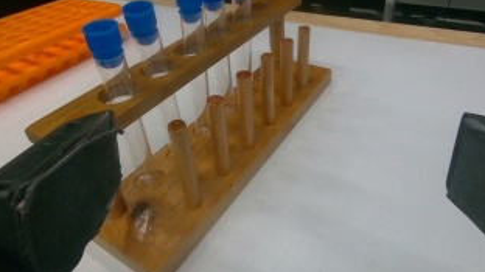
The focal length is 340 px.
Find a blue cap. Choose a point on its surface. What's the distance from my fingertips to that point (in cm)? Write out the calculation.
Where the fingertips would meet: pixel (274, 125), depth: about 11.2 cm
Blue cap: pixel (101, 31), depth: about 16.1 cm
Forward = object depth - fingertip depth = 16.1 - 11.2 = 4.9 cm
Right of the fingertips: about -7.9 cm
Down from the fingertips: about -4.2 cm
Distance = sqrt(forward^2 + right^2 + down^2) = sqrt(4.9^2 + (-7.9)^2 + (-4.2)^2) = 10.2 cm
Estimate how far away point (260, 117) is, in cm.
27.2
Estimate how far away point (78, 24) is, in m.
0.404
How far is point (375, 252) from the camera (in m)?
0.183
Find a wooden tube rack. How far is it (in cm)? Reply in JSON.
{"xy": [151, 235], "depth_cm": 18.7}
